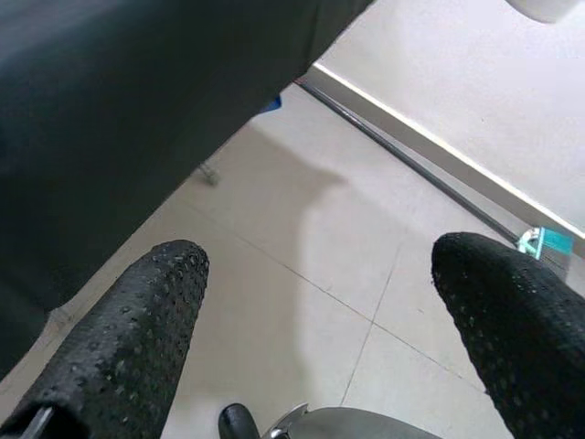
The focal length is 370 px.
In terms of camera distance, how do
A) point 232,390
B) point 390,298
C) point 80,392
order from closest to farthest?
point 80,392
point 232,390
point 390,298

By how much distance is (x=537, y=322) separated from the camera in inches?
2.51

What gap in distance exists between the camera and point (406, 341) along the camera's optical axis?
87.9cm

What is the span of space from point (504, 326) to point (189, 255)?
0.070m

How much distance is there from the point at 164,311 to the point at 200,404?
28.19 inches

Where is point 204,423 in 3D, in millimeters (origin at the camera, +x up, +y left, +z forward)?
(-392, 166, 671)

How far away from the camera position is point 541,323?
63mm

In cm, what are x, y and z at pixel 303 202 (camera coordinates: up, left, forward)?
(2.6, -2.4, 97.2)

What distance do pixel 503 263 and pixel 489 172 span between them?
45.06 inches

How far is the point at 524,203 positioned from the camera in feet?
3.520

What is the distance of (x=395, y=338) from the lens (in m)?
0.875

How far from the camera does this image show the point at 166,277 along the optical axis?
0.252ft

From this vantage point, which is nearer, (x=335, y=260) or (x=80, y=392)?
(x=80, y=392)

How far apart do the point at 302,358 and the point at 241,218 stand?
350 millimetres

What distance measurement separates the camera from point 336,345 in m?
0.825

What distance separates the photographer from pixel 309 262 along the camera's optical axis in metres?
0.899

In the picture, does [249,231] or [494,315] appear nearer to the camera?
[494,315]

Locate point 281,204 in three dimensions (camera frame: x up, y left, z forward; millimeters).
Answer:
(21, 31, 948)

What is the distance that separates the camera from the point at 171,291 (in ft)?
0.250

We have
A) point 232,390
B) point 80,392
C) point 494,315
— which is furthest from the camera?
point 232,390

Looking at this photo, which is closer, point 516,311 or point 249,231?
point 516,311

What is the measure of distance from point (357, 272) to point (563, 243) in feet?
2.130
